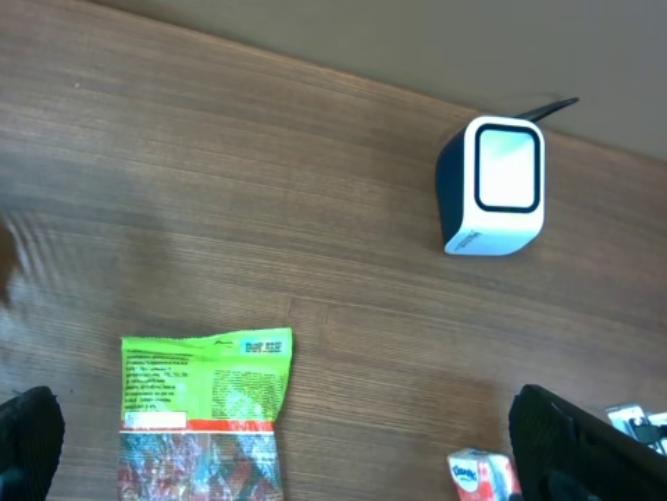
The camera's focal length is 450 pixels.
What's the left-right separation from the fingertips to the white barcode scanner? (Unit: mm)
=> 194 millimetres to the right.
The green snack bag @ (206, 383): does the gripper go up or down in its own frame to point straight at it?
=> Down.
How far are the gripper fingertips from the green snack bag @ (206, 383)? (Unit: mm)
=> 284 millimetres.
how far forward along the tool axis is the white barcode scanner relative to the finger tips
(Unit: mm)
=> 351 millimetres.
